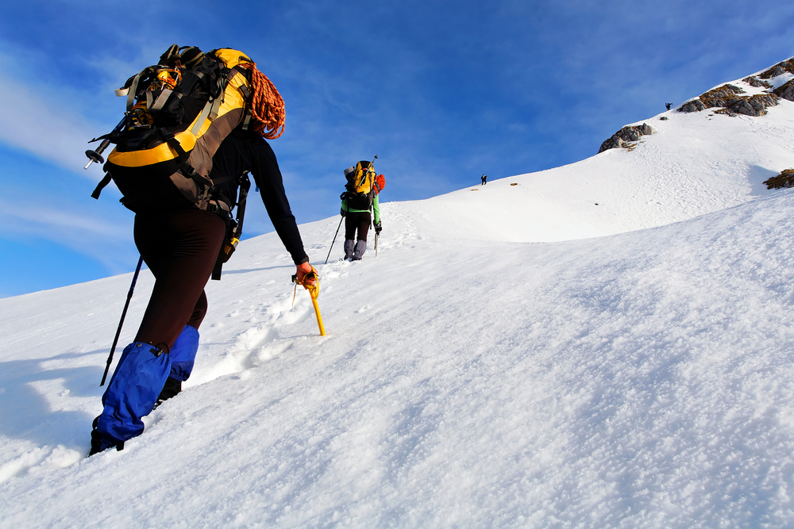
Operator: Camera distance of the yellow ice axe?
Robot: Roughly 2.41 metres from the viewpoint.
Operator: Between the spot at 137,352 and the spot at 158,234, how far is it?
Robot: roughly 0.43 metres
Operator: Please tell me the depth of the orange coiled rope @ 265,105 as seen from the camera.
Robot: 1.89 metres from the camera.
